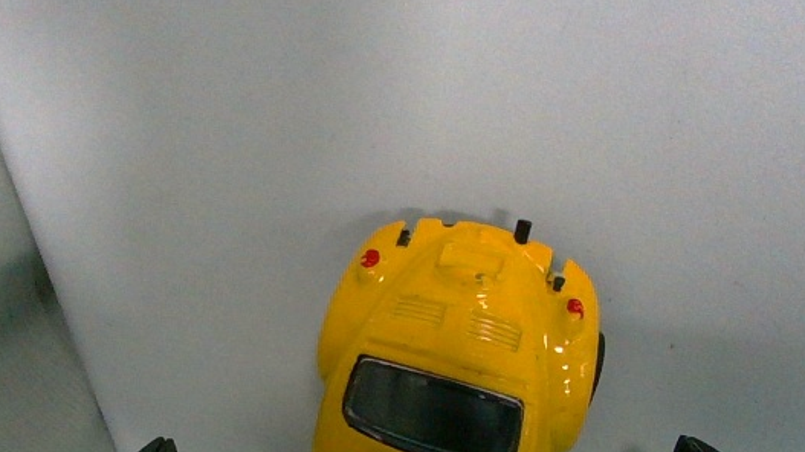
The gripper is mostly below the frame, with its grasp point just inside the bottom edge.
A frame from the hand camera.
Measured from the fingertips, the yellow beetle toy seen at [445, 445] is 0.017 m away.
